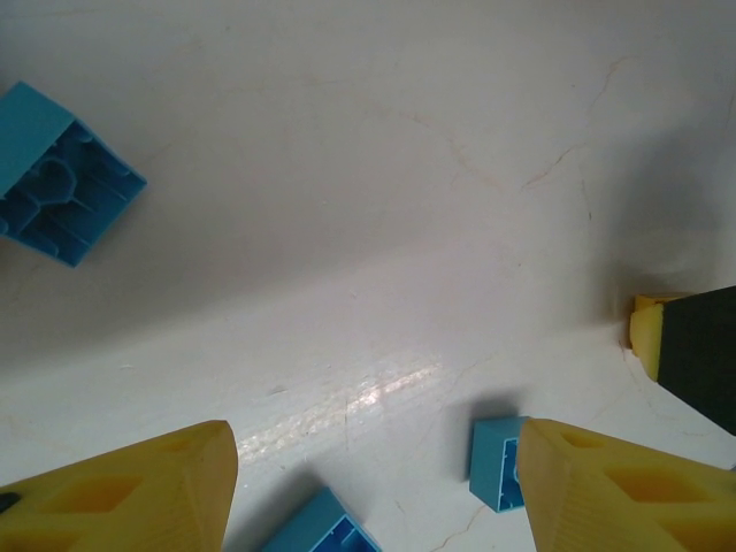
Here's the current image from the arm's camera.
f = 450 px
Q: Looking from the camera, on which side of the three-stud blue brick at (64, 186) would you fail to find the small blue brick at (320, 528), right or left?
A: Left.
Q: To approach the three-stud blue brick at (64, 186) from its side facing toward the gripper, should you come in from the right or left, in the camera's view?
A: Right.
